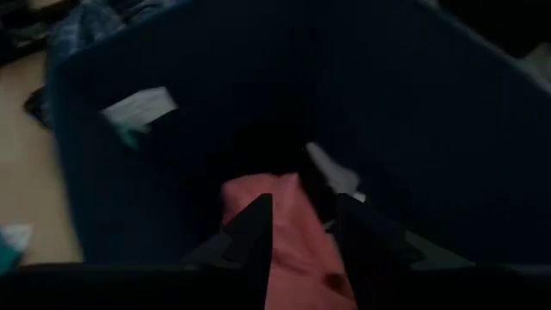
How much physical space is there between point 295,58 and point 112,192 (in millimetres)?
238

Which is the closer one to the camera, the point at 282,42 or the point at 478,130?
the point at 478,130

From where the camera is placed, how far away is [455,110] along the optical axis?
0.773ft

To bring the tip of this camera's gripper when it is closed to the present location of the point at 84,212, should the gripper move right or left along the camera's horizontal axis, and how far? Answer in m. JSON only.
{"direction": "left", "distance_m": 0.120}

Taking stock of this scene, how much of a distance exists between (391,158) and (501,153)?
0.110m

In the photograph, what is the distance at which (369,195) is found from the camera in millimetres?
394

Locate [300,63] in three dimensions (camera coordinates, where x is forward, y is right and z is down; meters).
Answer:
(0.338, 0.030, -0.112)

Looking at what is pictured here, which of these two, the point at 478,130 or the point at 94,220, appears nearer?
the point at 94,220

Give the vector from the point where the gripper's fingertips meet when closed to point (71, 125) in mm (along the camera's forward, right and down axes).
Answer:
(74, -146, -39)

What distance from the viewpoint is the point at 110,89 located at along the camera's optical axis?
0.223m

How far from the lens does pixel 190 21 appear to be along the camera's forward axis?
0.225 metres

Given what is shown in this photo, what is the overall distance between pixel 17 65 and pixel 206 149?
0.427 m

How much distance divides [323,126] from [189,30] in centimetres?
22.3

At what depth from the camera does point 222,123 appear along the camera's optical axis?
0.338 metres

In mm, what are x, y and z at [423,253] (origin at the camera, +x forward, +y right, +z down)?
(61, 32, 21)

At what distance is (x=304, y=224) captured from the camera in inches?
11.87

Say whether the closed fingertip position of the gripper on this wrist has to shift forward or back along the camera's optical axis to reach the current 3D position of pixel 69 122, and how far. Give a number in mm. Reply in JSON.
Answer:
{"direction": "forward", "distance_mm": 74}

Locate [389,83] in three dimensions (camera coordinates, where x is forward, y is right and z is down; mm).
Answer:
(273, 111, -71)

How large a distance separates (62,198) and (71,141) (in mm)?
316

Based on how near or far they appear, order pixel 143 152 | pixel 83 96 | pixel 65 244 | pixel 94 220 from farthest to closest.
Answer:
pixel 65 244, pixel 143 152, pixel 83 96, pixel 94 220

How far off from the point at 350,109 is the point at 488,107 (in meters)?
0.142

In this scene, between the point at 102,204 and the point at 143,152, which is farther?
the point at 143,152

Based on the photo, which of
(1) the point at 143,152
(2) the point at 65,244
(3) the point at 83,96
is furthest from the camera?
(2) the point at 65,244

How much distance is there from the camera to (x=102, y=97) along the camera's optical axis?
0.733 feet

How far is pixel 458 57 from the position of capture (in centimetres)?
21.4

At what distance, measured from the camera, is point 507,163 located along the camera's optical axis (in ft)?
0.737

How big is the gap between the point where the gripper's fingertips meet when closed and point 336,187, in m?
0.297
